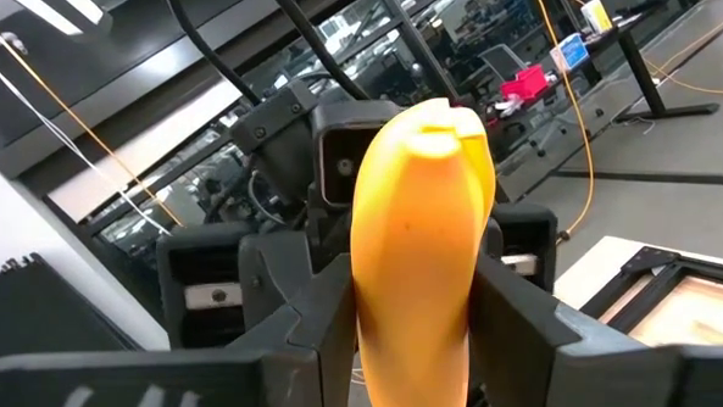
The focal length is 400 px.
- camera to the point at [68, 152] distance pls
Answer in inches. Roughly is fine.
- Around 119 in
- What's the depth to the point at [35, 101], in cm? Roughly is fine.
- Around 287 cm
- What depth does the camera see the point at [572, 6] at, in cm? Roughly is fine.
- Around 356 cm
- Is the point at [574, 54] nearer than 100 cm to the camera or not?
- No
